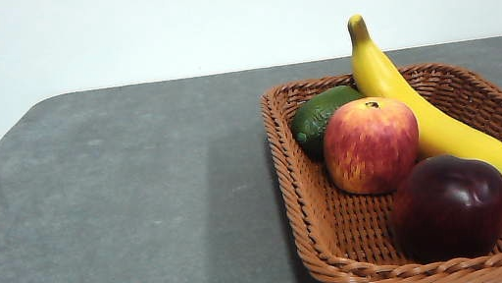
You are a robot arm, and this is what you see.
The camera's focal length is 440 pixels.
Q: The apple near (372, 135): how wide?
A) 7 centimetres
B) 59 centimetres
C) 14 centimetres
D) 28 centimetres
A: A) 7 centimetres
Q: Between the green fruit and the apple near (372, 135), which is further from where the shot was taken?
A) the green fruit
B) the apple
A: A) the green fruit
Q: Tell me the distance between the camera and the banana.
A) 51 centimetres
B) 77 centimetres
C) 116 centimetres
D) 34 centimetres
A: D) 34 centimetres
